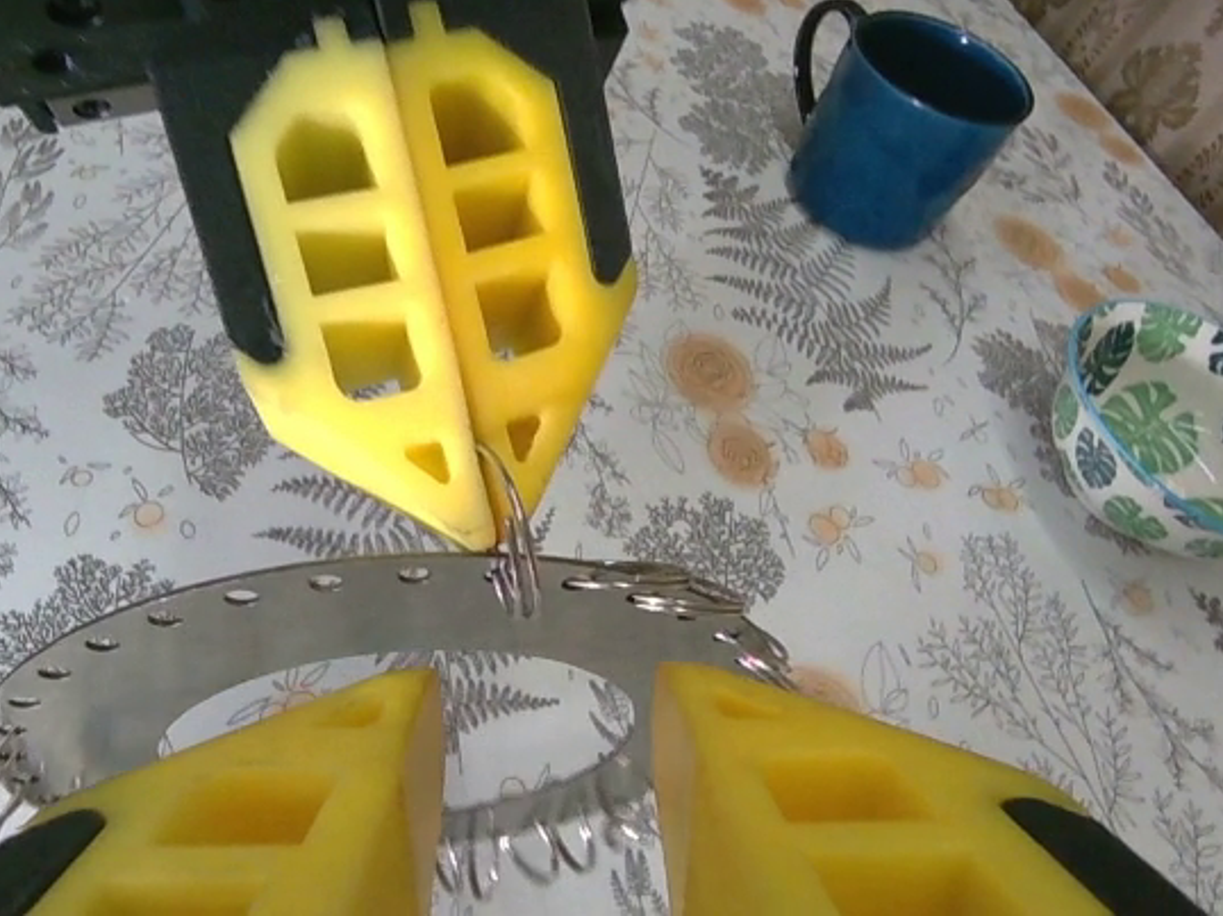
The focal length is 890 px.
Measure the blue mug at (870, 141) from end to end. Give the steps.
Real size ≈ 11.4 cm
Opposite edges: (822, 223), (943, 22)
Size in pixels = √((943 − 822)² + (223 − 22)²) = 235 px
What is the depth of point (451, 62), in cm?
10.7
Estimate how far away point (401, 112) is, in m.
0.106
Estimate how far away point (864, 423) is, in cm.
37.9
